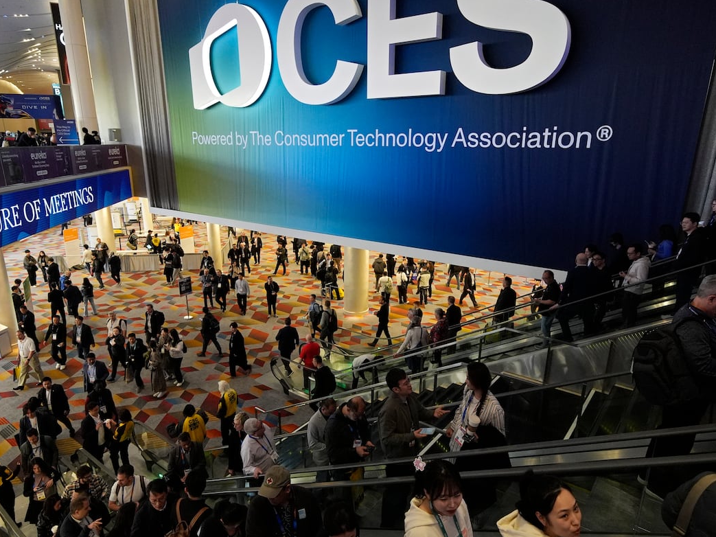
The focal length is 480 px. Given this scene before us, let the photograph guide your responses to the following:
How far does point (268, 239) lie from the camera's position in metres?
24.9

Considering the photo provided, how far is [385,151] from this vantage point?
9964 mm

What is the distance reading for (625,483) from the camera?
3.04 metres

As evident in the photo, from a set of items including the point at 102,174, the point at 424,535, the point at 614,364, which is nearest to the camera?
the point at 424,535

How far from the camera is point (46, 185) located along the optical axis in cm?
1013

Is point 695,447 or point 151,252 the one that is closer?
point 695,447

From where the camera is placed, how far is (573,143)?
26.3ft

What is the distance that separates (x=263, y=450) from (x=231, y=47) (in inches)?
419

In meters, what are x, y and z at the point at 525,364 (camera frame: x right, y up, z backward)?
(2.14, -1.23, -6.17)

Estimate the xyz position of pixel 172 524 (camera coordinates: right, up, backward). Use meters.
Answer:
(-1.37, -1.88, -3.44)

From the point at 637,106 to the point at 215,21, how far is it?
9.79 meters

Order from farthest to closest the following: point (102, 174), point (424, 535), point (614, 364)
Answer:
point (102, 174)
point (614, 364)
point (424, 535)

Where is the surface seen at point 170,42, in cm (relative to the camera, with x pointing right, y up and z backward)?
(-526, 630, -1327)

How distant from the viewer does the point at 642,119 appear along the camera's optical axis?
749 centimetres

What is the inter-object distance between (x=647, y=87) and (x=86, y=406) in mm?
9434

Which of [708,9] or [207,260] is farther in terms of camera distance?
[207,260]

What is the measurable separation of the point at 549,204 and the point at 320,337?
5.59 m

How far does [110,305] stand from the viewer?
14.6 m

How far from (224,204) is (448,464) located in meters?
12.2

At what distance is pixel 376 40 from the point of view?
941cm

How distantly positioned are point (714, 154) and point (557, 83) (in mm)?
2481

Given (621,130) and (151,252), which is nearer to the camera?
(621,130)

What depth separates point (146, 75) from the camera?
14.3 meters
